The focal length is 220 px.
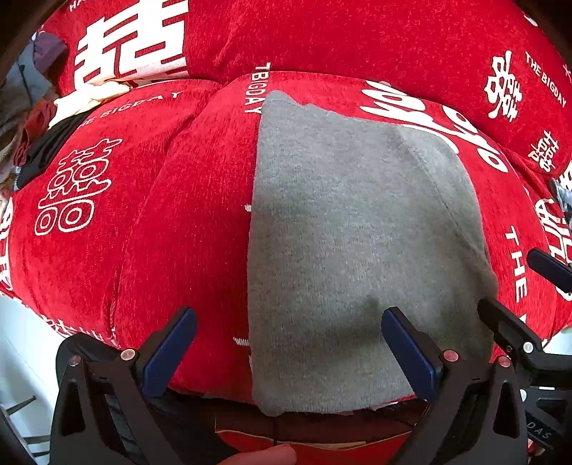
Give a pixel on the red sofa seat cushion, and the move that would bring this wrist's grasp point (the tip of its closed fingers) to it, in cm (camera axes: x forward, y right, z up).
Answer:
(186, 222), offset (5.8, -9.3, 5.5)

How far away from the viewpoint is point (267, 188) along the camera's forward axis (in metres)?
0.151

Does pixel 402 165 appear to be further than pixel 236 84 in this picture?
No

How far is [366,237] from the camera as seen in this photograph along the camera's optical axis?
136 millimetres

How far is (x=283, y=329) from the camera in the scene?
0.395 feet

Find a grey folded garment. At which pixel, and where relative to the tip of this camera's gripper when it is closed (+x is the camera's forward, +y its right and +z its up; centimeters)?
[350, 243], offset (0.4, 4.0, 3.5)

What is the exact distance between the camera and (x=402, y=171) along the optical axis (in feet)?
0.532

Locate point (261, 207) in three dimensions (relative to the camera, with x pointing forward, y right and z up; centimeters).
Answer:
(14.7, -1.8, 2.5)

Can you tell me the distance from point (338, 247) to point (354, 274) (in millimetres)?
19

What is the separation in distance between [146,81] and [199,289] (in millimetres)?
526

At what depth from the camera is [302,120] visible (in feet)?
0.624

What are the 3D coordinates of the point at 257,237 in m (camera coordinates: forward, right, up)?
(0.141, -0.019, 0.004)

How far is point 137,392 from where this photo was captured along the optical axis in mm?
44

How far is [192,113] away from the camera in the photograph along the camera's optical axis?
1.017 feet

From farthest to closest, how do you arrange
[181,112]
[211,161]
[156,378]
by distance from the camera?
[181,112], [211,161], [156,378]

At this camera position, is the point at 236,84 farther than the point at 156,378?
Yes

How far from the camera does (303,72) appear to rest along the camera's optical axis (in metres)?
0.333

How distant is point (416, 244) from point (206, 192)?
0.187m

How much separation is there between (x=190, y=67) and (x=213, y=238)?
1.384 ft
